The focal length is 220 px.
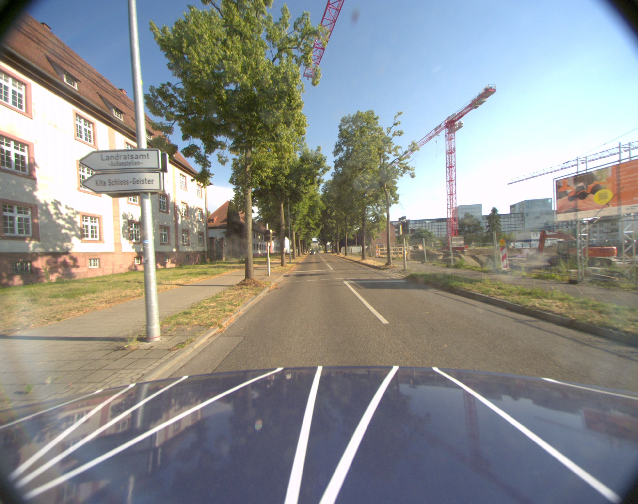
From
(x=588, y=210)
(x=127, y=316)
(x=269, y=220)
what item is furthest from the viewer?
(x=269, y=220)

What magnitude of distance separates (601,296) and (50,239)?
24279 mm

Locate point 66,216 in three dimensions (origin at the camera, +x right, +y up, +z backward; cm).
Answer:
(-1549, 229, -1368)

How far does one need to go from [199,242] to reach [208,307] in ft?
86.2

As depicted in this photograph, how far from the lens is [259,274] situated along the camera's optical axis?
1572cm

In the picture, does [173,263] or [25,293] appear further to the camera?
[173,263]

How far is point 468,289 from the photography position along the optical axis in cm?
777

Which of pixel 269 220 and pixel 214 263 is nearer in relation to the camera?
pixel 214 263

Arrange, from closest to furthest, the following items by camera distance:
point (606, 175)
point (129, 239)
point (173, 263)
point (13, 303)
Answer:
1. point (13, 303)
2. point (606, 175)
3. point (129, 239)
4. point (173, 263)

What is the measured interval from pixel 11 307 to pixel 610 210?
2059cm

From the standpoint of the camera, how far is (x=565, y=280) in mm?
8128

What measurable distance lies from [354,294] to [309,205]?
33.1 meters

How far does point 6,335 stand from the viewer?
15.5 ft

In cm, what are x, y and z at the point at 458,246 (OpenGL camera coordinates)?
(4508, 246, -7324)

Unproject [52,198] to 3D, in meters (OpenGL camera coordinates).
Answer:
(-15.51, 3.21, -12.97)

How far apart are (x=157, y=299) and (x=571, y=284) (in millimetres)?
14318

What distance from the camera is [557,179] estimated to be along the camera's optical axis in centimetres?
1032

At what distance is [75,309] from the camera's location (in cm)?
661

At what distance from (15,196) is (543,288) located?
2356 centimetres

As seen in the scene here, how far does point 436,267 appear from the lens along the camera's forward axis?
48.7 feet

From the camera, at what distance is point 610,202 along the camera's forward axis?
8644mm

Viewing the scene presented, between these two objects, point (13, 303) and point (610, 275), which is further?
point (610, 275)

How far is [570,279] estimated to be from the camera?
7828mm
